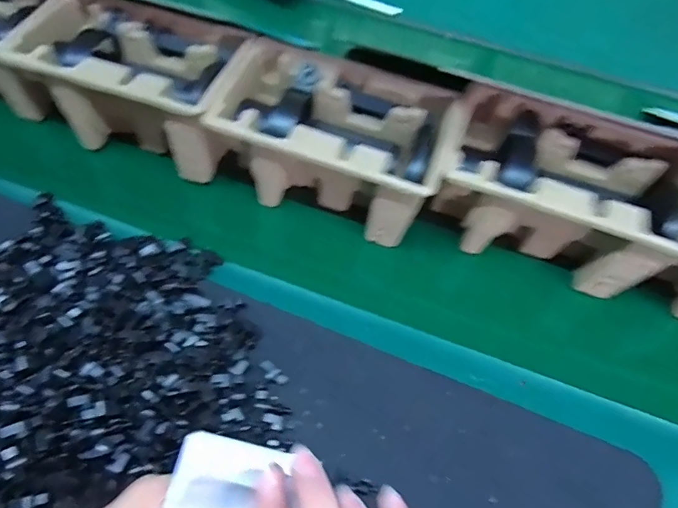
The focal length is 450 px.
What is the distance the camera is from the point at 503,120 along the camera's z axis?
495 mm

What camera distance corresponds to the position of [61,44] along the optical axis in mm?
461

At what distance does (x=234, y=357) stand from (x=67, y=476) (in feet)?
0.498

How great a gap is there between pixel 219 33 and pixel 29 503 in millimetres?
469

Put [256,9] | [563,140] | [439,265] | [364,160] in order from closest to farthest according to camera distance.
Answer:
1. [364,160]
2. [563,140]
3. [439,265]
4. [256,9]

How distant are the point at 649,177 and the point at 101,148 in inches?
22.84

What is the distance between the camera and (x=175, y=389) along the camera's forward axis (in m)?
0.342

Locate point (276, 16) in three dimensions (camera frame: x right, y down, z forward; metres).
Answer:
(-0.116, -0.421, 0.833)

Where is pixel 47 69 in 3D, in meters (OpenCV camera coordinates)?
(-0.281, -0.176, 0.424)

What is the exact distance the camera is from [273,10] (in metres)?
0.825

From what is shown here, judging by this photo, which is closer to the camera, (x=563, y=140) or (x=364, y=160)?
(x=364, y=160)

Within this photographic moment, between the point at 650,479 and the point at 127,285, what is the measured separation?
485mm

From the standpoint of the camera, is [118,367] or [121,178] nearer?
[118,367]

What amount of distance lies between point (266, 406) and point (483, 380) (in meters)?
0.202

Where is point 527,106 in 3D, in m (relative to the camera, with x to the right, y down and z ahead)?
(0.186, -0.146, 0.486)

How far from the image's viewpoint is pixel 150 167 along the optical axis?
53.9cm

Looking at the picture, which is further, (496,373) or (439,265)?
(439,265)

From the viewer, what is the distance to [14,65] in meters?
0.416

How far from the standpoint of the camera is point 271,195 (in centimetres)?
49.6

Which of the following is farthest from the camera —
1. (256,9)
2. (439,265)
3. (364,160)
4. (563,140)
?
(256,9)

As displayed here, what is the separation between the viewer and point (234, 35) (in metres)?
0.506

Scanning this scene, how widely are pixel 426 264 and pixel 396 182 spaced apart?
156mm

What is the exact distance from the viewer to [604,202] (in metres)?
0.432
